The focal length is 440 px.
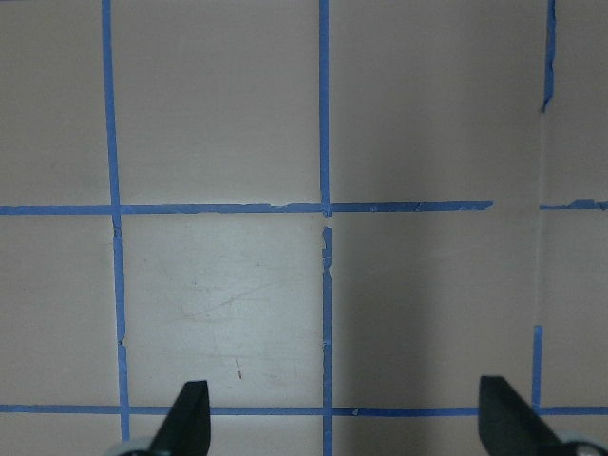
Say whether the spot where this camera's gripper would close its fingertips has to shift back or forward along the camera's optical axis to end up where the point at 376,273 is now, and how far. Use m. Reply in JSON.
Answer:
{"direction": "forward", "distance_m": 0.342}

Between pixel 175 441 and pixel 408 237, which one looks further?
pixel 408 237

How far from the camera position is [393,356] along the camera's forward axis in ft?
1.675

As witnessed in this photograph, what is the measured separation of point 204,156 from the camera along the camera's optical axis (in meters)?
0.496

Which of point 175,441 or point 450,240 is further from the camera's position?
point 450,240

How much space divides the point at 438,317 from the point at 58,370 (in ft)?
1.484

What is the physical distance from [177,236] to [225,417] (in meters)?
0.223

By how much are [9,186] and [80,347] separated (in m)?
0.203

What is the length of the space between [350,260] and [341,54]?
22.9cm

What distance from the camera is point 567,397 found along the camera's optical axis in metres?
0.511

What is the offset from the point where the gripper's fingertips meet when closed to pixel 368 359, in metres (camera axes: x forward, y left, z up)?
(0.351, -0.058, -0.096)

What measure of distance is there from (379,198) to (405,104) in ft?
0.348

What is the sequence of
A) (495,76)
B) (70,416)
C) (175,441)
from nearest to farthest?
(175,441) < (495,76) < (70,416)

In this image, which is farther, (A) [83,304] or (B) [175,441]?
(A) [83,304]

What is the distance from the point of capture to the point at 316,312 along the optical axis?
1.667ft

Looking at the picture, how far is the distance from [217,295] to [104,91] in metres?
0.263

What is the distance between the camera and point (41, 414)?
20.74 inches

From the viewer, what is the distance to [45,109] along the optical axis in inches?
19.52

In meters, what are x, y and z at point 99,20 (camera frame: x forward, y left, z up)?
(0.486, 0.232, 0.230)

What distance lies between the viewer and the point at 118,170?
0.500 m

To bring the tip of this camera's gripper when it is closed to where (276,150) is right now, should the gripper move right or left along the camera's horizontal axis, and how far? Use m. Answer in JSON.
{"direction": "left", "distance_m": 0.047}

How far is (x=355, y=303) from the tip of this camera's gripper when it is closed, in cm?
35.0

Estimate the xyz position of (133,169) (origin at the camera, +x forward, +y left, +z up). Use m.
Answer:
(0.499, 0.198, 0.065)

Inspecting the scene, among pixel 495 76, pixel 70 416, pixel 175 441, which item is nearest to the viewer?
pixel 175 441

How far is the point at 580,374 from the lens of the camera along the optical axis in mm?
508

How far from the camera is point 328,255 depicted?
502 millimetres

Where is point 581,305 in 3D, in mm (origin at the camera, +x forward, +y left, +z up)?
(501, -313, -89)
